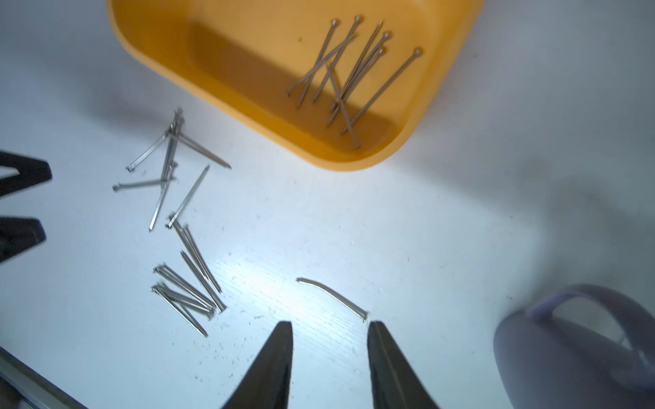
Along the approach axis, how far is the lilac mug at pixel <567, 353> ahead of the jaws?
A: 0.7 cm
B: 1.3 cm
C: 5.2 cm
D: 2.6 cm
D
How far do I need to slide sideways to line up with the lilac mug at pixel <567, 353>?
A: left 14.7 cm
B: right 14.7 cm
B
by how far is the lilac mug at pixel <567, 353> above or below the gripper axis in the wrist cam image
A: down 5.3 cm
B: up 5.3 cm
A
